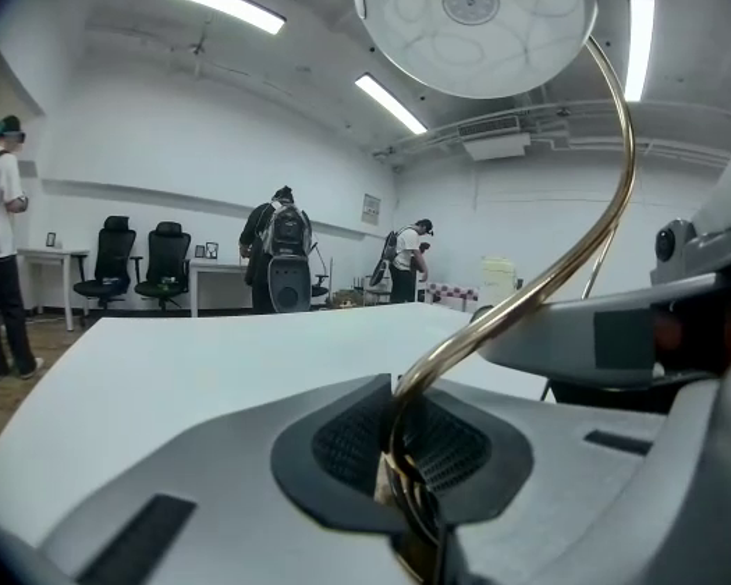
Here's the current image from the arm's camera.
Quick one: depth of the spot at [474, 155]? Reply in plain English.
Answer: Relative to the camera, the spot at [474, 155] sits at a depth of 2.55 m.
Depth estimate for the spot at [433, 215], please. Reply in plain English.
Answer: The distance between the lens and the spot at [433, 215] is 3.51 m.
Depth-wise, the spot at [220, 237] or the spot at [493, 252]: which comes first? Reply in plain English.
Answer: Between the spot at [220, 237] and the spot at [493, 252], the one that comes first in depth is the spot at [220, 237].
Tell me the distance from the camera to the spot at [557, 181]. Reply in plain English.
Answer: In camera coordinates, the spot at [557, 181] has a depth of 2.03 m.
What's the range from the camera to the spot at [475, 123]? Reply in plain English.
Answer: The distance from the camera to the spot at [475, 123] is 2.05 m.
